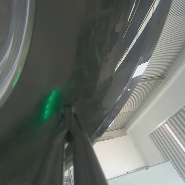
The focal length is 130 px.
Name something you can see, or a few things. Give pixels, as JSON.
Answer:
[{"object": "washing machine door", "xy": [47, 51]}]

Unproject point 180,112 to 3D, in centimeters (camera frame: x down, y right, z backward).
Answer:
(31.1, 130.9, -212.3)

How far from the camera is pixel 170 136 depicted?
221.1cm

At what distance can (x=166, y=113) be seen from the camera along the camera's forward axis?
7.475ft

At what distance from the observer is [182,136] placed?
207.1 cm

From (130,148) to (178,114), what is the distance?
44.34 inches

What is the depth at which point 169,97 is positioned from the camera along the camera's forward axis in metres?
2.26

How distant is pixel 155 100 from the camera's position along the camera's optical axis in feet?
8.10

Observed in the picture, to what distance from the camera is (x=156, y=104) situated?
8.026ft

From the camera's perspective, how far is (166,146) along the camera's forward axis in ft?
7.41

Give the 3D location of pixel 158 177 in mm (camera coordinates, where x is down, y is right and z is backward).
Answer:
(857, 664, -1327)

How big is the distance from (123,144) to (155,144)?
0.62 meters

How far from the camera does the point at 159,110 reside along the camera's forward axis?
7.872 feet

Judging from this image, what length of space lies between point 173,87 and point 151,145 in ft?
3.66
